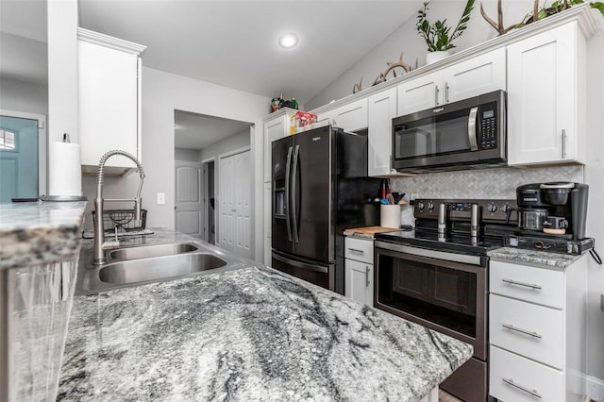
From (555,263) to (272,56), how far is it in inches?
115

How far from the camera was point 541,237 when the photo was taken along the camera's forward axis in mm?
1645

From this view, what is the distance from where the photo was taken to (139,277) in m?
1.42

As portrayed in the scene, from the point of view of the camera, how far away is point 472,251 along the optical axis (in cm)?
167

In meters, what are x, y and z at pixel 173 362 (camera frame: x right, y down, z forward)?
(-0.23, 0.29, 0.52)

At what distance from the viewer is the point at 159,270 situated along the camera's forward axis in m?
1.46

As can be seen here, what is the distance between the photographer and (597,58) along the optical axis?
183 cm

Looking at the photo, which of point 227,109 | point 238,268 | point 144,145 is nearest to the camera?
point 238,268

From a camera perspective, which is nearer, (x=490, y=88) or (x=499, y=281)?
(x=499, y=281)

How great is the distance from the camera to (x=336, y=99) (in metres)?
3.62

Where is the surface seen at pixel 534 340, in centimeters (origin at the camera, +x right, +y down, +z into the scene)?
(115, 69, 147)

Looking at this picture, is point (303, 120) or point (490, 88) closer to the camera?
point (490, 88)

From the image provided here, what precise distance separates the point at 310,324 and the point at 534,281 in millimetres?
1385

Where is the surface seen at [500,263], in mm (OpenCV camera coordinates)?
(1059, 335, 1586)

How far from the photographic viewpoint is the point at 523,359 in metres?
1.51

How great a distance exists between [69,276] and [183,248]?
1261mm

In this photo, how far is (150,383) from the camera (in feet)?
1.53

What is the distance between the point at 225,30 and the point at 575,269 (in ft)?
10.2

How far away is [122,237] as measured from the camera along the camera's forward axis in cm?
212

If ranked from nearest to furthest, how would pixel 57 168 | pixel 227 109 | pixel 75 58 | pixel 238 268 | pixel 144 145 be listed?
pixel 238 268 < pixel 57 168 < pixel 75 58 < pixel 144 145 < pixel 227 109

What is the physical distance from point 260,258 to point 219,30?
2533mm

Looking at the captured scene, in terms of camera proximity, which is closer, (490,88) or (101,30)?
(490,88)

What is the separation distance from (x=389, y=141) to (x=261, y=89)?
74.1 inches
